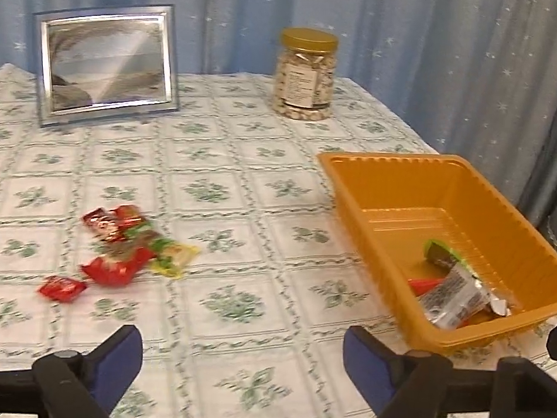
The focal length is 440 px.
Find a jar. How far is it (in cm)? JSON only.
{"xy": [306, 65], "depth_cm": 65.2}
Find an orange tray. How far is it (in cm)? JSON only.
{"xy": [396, 203], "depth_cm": 51.4}
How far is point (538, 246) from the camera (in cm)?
38.2
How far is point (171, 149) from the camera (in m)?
0.577
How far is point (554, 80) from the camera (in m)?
1.041
